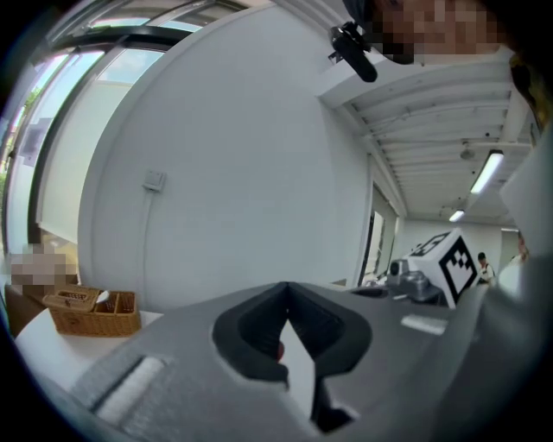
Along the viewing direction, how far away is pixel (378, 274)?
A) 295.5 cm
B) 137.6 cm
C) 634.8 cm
A

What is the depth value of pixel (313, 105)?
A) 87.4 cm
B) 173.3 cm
A

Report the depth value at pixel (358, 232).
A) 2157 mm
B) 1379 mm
B

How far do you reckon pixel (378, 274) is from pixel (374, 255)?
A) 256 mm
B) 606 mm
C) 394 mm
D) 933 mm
D

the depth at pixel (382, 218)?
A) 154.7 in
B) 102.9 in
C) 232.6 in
B

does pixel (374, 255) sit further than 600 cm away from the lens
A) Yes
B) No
B

